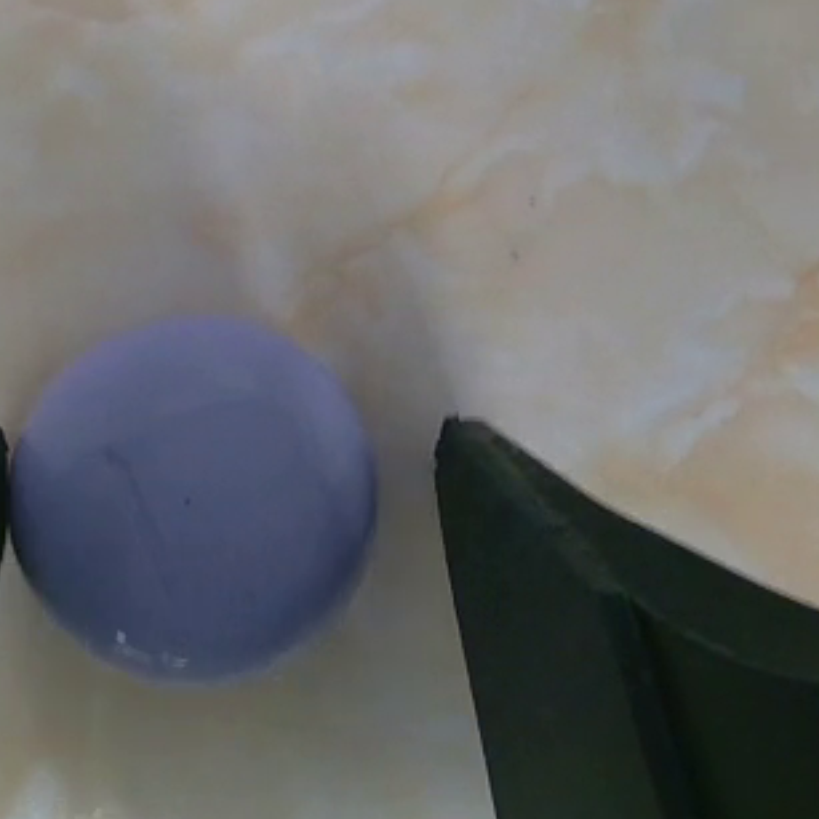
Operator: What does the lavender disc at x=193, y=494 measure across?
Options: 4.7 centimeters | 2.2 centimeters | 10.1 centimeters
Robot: 4.7 centimeters
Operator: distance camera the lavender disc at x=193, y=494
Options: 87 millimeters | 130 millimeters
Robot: 130 millimeters
